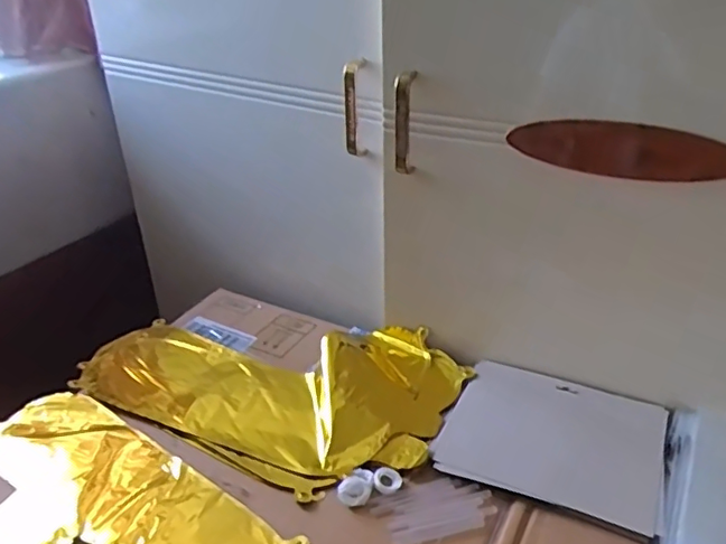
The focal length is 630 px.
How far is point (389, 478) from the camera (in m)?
0.567
